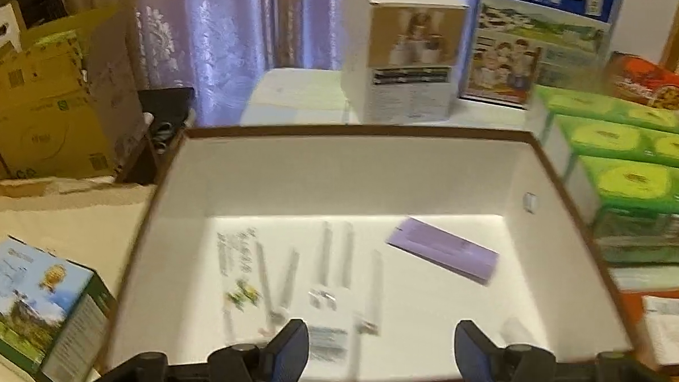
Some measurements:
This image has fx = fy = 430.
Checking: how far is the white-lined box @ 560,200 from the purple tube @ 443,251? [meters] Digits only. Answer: 0.125
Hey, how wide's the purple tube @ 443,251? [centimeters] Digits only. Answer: 3.7
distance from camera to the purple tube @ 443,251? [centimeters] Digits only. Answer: 41.4
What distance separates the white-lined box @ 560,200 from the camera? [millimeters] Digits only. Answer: 351
